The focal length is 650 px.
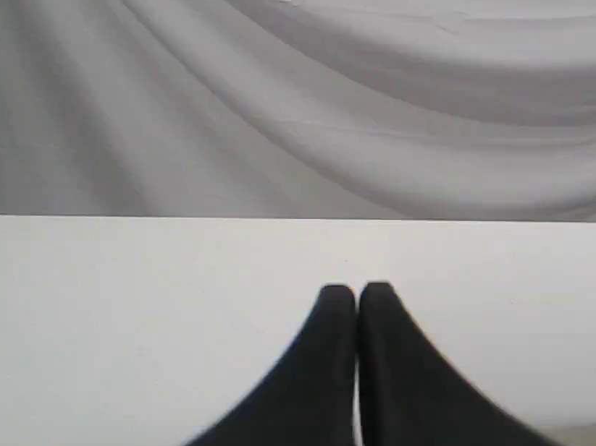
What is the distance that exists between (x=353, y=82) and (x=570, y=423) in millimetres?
725

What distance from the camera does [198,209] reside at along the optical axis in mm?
1089

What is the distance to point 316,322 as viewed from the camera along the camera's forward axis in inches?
3.92

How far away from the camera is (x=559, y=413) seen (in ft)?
1.406

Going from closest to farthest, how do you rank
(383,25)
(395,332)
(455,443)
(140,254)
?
(455,443), (395,332), (140,254), (383,25)

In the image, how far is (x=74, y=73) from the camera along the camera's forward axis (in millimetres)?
968

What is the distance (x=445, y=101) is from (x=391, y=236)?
1.564 feet

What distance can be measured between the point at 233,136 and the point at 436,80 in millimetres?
346

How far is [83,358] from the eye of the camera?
1.615ft

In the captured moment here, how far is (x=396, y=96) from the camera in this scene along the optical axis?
3.474 feet

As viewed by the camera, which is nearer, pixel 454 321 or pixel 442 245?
pixel 454 321

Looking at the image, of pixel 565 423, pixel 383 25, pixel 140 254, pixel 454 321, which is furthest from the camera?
pixel 383 25

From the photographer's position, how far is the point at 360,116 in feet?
3.505

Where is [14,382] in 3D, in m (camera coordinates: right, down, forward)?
(-0.190, 0.106, 0.469)

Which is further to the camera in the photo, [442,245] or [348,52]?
[348,52]

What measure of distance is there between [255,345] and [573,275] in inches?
11.96

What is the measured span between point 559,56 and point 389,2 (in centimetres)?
30.3

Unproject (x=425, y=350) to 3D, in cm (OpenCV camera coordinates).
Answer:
(1.8, 1.8, 9.1)

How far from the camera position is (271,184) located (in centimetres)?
109.8

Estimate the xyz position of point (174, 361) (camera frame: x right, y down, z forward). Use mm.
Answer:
(-88, 98, 487)

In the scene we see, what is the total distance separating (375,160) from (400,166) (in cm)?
4.5

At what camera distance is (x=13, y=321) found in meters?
0.537

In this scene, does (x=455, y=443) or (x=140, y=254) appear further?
(x=140, y=254)
